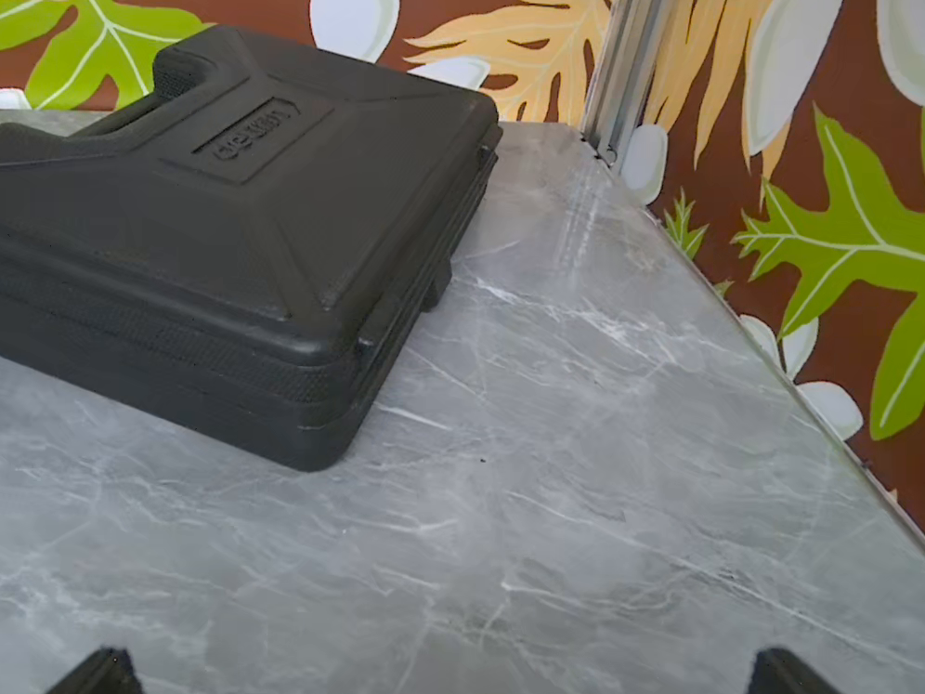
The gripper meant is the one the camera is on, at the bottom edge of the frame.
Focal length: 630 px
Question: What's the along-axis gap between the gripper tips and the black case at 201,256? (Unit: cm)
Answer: 14.1cm

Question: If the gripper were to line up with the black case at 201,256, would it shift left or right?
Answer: left

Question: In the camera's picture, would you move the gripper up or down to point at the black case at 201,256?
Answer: up

